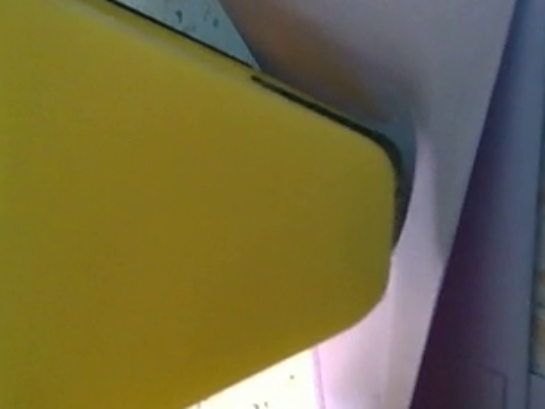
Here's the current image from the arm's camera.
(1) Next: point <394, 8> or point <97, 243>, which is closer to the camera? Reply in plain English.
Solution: Should be point <97, 243>.
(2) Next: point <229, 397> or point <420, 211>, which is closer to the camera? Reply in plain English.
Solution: Should be point <420, 211>.
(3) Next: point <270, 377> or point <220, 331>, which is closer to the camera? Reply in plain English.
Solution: Should be point <220, 331>.
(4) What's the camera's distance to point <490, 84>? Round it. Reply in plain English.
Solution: 0.08 m.
